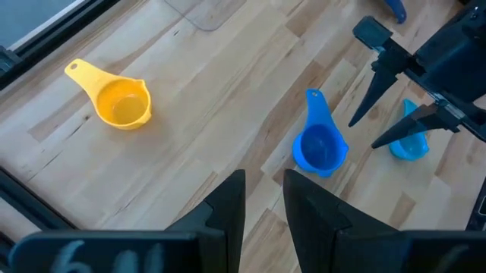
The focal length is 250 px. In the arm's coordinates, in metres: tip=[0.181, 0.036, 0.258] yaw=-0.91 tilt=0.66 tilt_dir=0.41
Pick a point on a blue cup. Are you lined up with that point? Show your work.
Blue cup: at (320, 148)
Where the gripper would land if lowered vertically: (217, 202)
Gap right in the image ≈ 0.170 m
Gap up in the image ≈ 0.090 m
Image right, in the arm's axes = (cos(yaw), sin(yaw)) = (cos(-0.91), sin(-0.91)) = (0.614, -0.790)
Image up, in the arm's axes = (-sin(yaw), cos(yaw)) = (0.790, 0.614)
Move = gap right * image right + gap up * image up = 0.170 * (0.614, -0.790) + 0.090 * (0.790, 0.614) = (0.175, -0.079) m
Target = tip + move = (0.181, 0.036) + (0.175, -0.079) = (0.356, -0.043) m
Length of the move = sqrt(0.175^2 + (-0.079)^2) = 0.192 m
Lined up (within 0.02 m)? 0.192 >= 0.02, so no
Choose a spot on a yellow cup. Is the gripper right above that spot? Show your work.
Yellow cup: at (118, 95)
Where the gripper would land if lowered vertically: (217, 202)
Gap right in the image ≈ -0.153 m
Gap up in the image ≈ 0.152 m
Image right, in the arm's axes = (cos(yaw), sin(yaw)) = (cos(-0.91), sin(-0.91)) = (0.614, -0.790)
Image up, in the arm's axes = (-sin(yaw), cos(yaw)) = (0.790, 0.614)
Move = gap right * image right + gap up * image up = -0.153 * (0.614, -0.790) + 0.152 * (0.790, 0.614) = (0.026, 0.214) m
Target = tip + move = (0.181, 0.036) + (0.026, 0.214) = (0.207, 0.250) m
Length of the move = sqrt(0.026^2 + 0.214^2) = 0.216 m
Lined up (within 0.02 m)? 0.216 >= 0.02, so no
